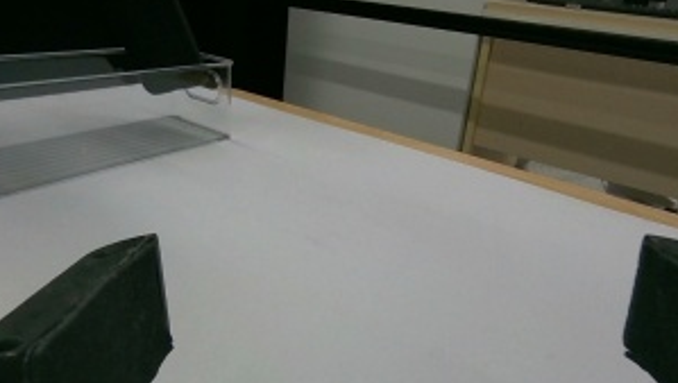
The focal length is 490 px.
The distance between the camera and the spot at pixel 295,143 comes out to 19.5 inches.
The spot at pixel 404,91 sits 64.1 inches from the camera.
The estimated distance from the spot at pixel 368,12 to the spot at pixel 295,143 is 36.0 inches.
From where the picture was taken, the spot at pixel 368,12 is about 51.2 inches away.
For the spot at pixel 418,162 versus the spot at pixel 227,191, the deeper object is the spot at pixel 418,162.
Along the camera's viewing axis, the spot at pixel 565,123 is 54.2 inches out.
